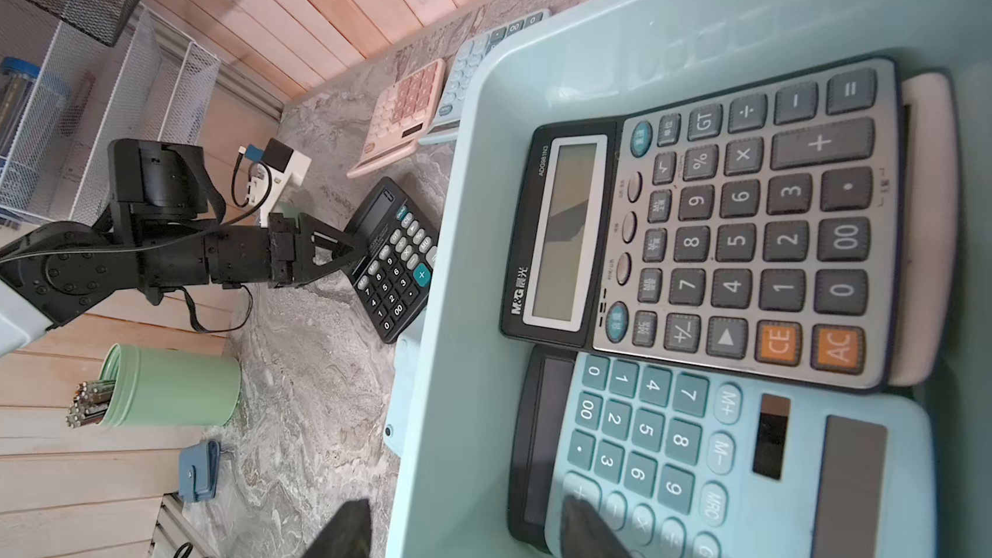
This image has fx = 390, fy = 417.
In the photo, does the silver calculator at (x=707, y=238) lie right or left of the black calculator at (x=391, y=278)?
Right.
Using the silver calculator at (x=707, y=238) as the baseline, is the black calculator at (x=391, y=278) farther from the camera or closer to it?
Farther.
